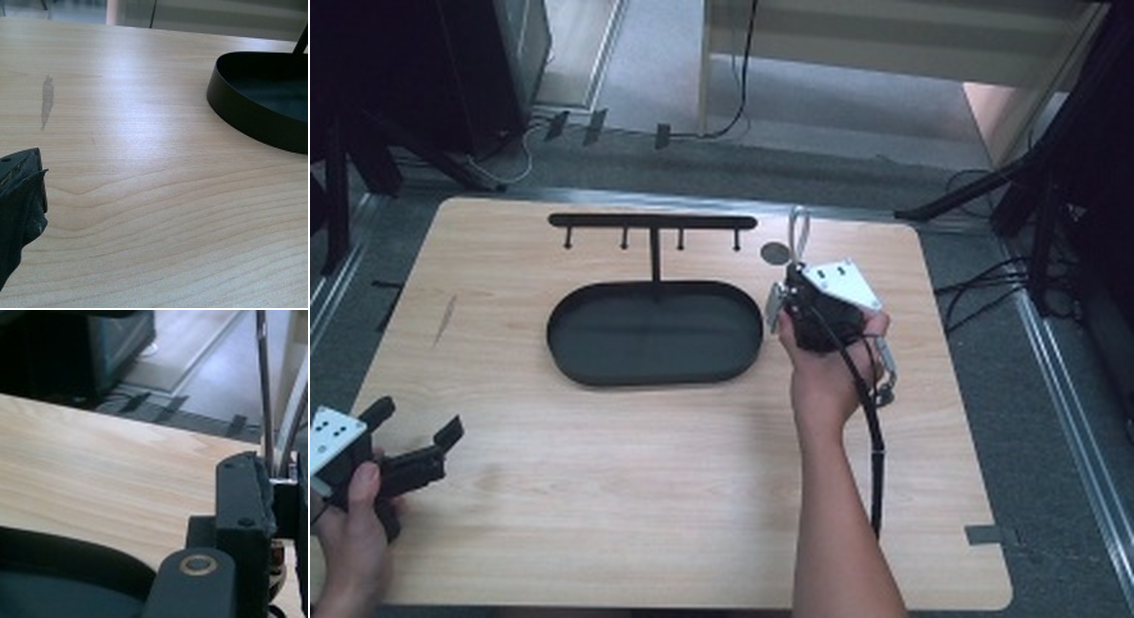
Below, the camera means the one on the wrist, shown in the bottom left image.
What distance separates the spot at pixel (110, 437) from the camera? Looks like 40.7 cm.
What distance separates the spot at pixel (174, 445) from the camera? Looks like 39.4 cm.
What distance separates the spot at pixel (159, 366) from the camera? Looks like 195.3 cm.
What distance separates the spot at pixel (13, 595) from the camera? Looks like 27.7 cm.
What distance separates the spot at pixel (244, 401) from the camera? Looks like 171.2 cm.
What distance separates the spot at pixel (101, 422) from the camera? Looks like 42.6 cm.
